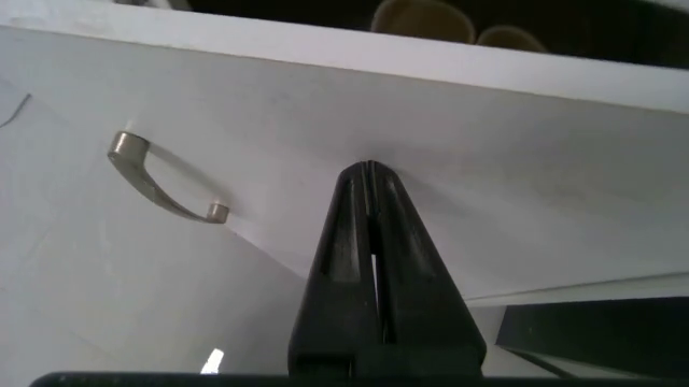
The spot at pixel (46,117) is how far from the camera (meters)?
About 1.000 meters

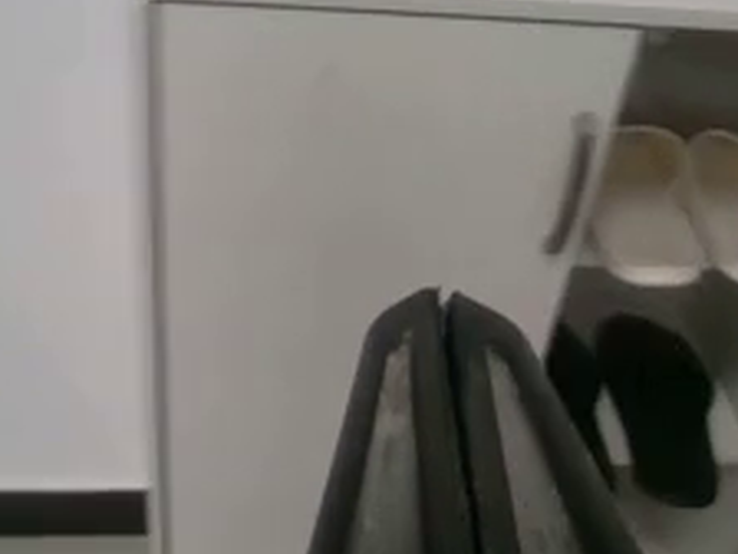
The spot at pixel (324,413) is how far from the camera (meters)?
About 0.677 meters

